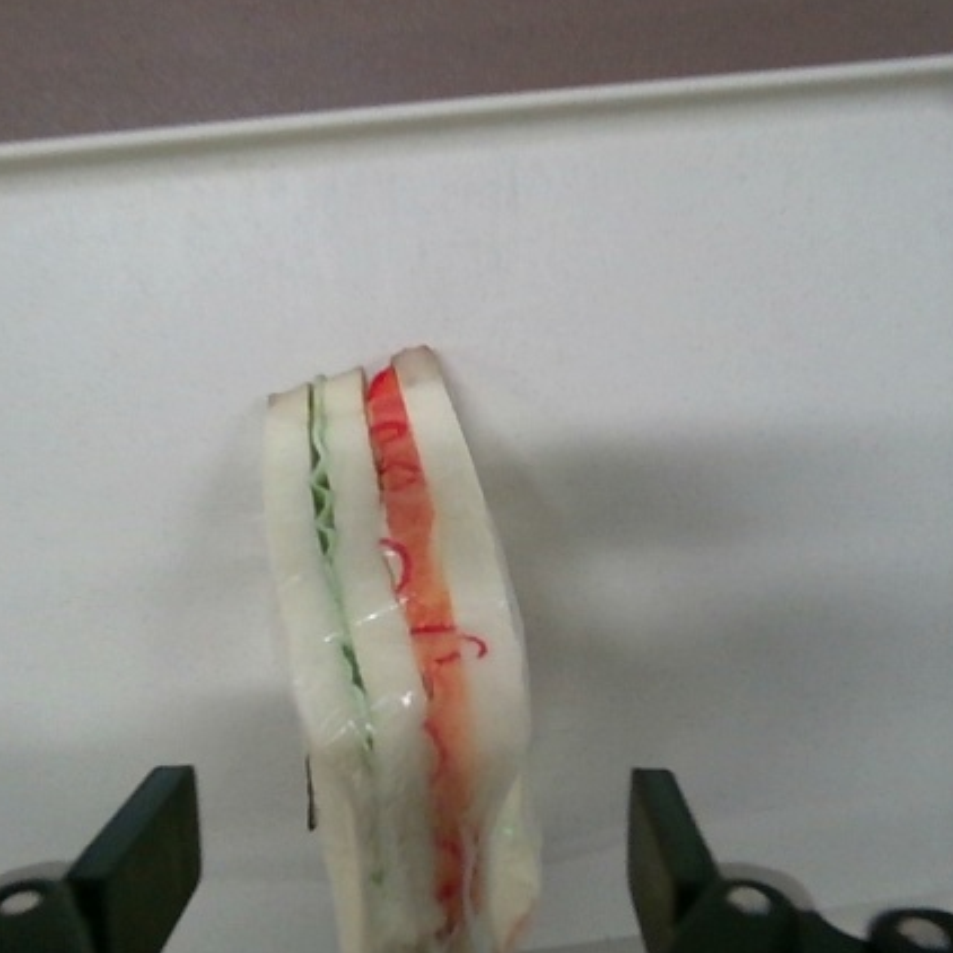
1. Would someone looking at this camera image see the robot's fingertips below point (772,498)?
yes
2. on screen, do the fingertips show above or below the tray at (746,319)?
below
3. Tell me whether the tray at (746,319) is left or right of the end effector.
right
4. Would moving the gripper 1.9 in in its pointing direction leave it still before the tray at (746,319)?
yes
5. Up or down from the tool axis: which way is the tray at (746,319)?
up
